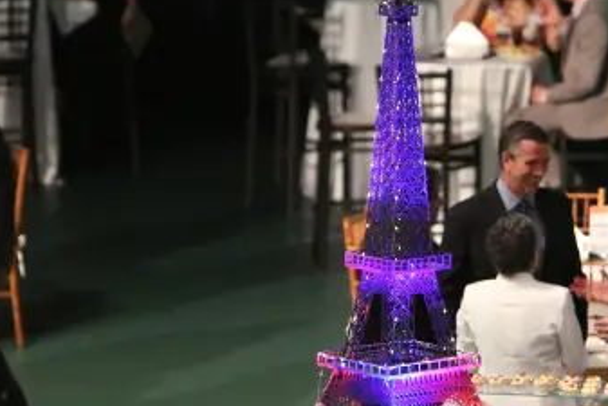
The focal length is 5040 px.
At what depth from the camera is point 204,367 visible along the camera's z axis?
21.4 m

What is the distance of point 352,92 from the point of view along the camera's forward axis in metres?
27.8

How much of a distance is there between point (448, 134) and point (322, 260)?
1083 millimetres

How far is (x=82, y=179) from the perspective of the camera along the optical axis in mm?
30415

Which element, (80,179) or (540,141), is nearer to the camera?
(540,141)

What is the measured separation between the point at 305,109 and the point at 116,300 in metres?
12.9

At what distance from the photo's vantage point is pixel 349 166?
27.2 meters

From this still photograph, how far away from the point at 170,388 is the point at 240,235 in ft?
20.9

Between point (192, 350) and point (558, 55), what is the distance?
610 centimetres

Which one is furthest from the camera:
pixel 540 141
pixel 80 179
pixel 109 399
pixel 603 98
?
pixel 80 179

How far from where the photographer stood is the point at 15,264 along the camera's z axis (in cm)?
2211

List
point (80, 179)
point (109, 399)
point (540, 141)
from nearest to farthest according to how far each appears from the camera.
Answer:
1. point (540, 141)
2. point (109, 399)
3. point (80, 179)

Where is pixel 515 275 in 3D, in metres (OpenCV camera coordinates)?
(0.63, 0.22, 15.04)

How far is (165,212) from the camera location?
92.8 feet

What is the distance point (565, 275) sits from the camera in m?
16.6

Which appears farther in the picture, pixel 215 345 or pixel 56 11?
pixel 56 11

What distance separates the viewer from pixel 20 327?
2203 centimetres

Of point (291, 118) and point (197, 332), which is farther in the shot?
point (291, 118)

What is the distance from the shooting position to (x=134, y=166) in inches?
1225

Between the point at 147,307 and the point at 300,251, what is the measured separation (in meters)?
2.57

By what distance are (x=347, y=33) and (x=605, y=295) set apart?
11930mm

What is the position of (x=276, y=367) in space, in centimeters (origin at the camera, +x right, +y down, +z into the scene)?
(-11, 69, 2129)

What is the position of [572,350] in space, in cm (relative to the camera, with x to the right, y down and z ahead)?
(80, 44, 1501)
